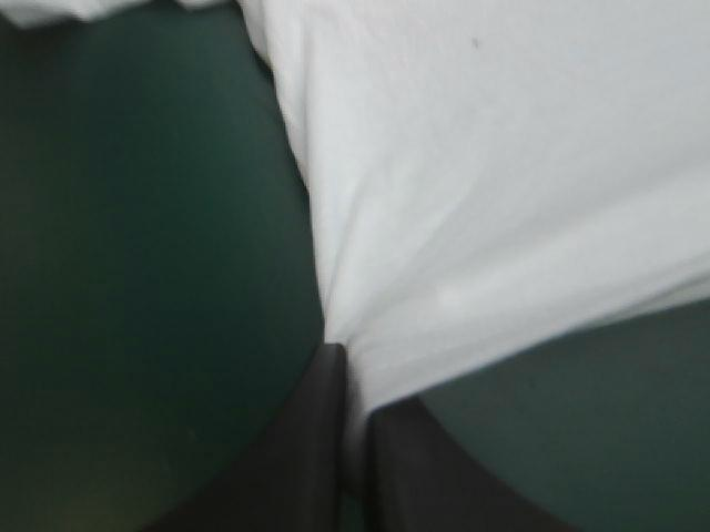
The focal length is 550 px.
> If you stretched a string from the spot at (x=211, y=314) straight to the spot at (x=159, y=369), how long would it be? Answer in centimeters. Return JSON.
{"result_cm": 2.7}
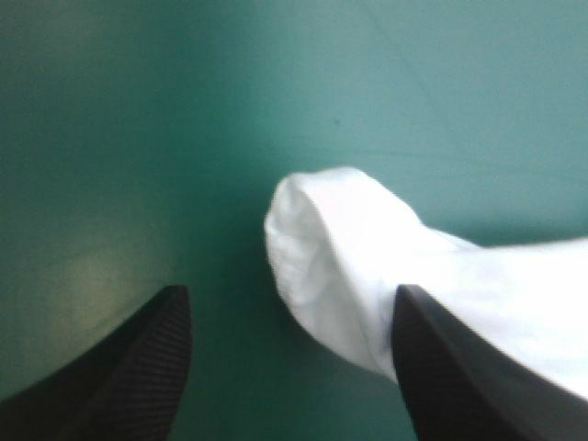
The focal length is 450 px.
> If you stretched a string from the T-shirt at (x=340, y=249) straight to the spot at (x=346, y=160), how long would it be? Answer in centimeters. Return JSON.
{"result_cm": 5.2}
